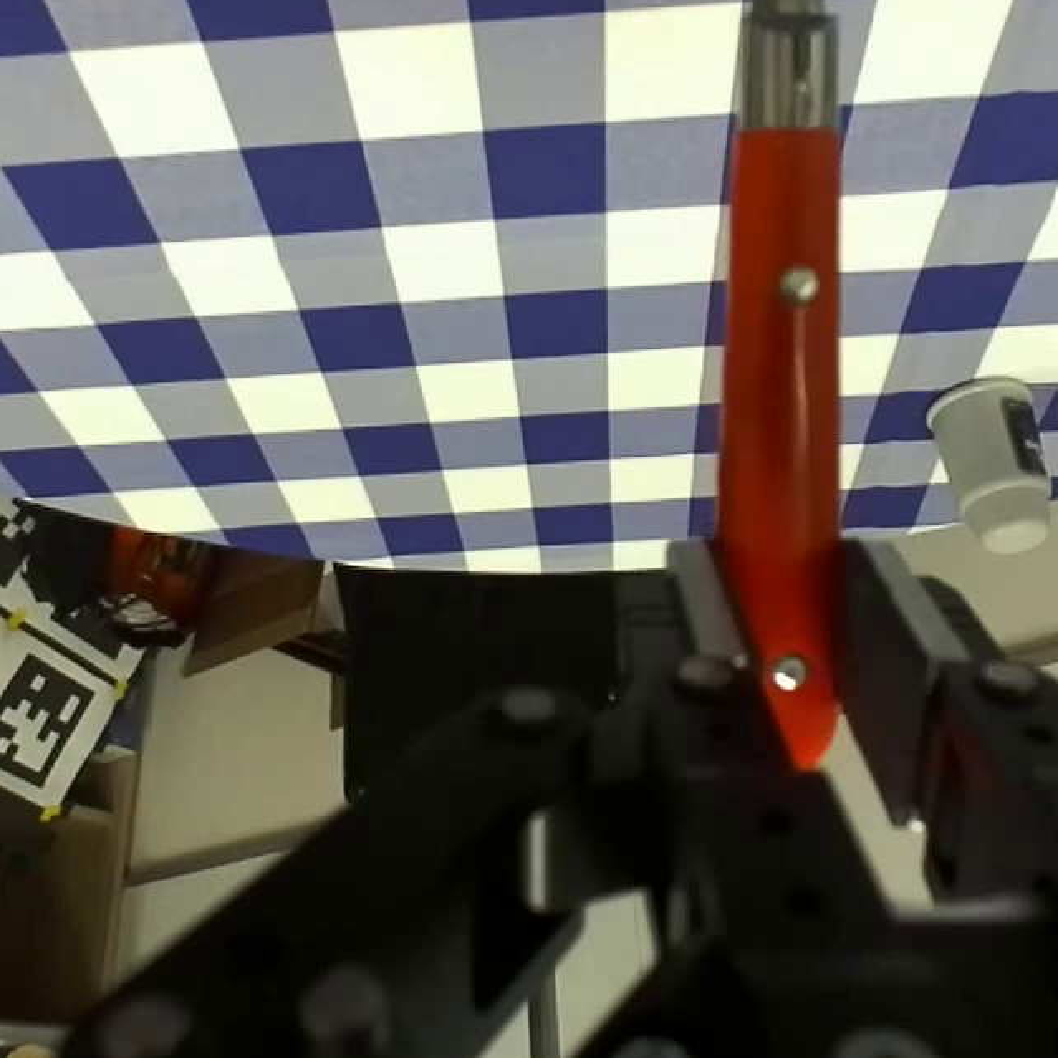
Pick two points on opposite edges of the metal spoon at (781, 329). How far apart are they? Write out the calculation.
True span ≈ 1.4 cm
Endpoints: (726, 329), (838, 329)
Span in the image = 838 - 726 = 112 px
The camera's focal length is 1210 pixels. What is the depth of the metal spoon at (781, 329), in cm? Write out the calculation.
Depth = focal length × true span / span in the image = 1210 × 1.4 / 112 = 15.1 cm
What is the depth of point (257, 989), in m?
0.086
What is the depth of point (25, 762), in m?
1.964
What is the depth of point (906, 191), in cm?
43.0
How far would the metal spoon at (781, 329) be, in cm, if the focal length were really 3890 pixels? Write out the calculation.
Depth = focal length × true span / span in the image = 3890 × 1.4 / 112 = 48.6 cm
